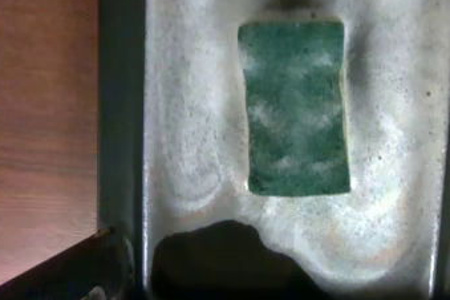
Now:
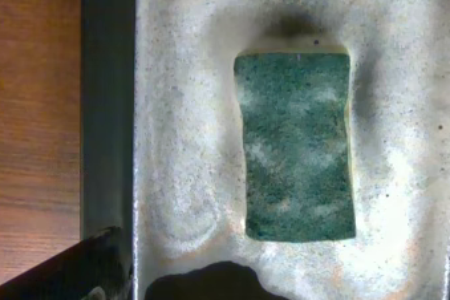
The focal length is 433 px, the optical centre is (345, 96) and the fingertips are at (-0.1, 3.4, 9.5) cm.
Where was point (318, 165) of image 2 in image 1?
[315, 125]
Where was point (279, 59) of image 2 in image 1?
[279, 26]
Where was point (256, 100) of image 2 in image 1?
[258, 64]
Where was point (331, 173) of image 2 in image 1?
[327, 132]
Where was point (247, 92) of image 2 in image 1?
[250, 57]
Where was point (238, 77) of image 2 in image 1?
[241, 44]
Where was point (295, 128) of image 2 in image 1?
[294, 90]
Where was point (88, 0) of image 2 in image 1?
out of view
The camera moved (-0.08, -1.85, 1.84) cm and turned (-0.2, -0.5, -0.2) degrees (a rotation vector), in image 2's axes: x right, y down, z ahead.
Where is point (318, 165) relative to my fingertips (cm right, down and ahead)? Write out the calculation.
Same point in image 1: (315, 125)
Lens distortion: small
Without the rotation = (315, 125) rotated by (0.2, 0.5, 0.2) degrees = (319, 123)
Disparity in y = 123 - 165 = -42 px
Pixels from centre = 123 - 96 = 27 px
Depth = (focal length · move down - pixels from centre · move ahead) / disparity = (433 · (-1.85) - 27 · 1.84) / (-42) = (-801.05 - 49.68) / (-42) = -850.73 / (-42) = 20.3 cm
Right of the camera = (x - centre x) · depth / focal length = (318 - 345) · 20.3 / 433 = -1.3 cm
Down from the camera = (y - centre y) · depth / focal length = (165 - 96) · 20.3 / 433 = 3.2 cm
From the fingertips = (right, down, depth) - fingertips = (-1.3, 3.2, 20.3) - (-0.1, 3.4, 9.5) = (-1.2, -0.2, 10.8) cm
Between the fingers? no
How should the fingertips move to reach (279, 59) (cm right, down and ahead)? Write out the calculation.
Same point in image 1: (279, 26)
Lens distortion: small
Without the rotation = (279, 26) rotated by (0.2, 0.5, 0.2) degrees = (283, 24)
Disparity in y = 24 - 59 = -35 px
Pixels from centre = 24 - 96 = -72 px
Depth = (focal length · move down - pixels from centre · move ahead) / disparity = (433 · (-1.85) - (-72) · 1.84) / (-35) = (-801.05 - (-132.48)) / (-35) = -668.57 / (-35) = 19.1 cm
Right of the camera = (x - centre x) · depth / focal length = (279 - 345) · 19.1 / 433 = -2.9 cm
Down from the camera = (y - centre y) · depth / focal length = (59 - 96) · 19.1 / 433 = -1.6 cm
From the fingertips = (right, down, depth) - fingertips = (-2.9, -1.6, 19.1) - (-0.1, 3.4, 9.5) = (-2.8, -5.0, 9.6) cm
Between the fingers? no
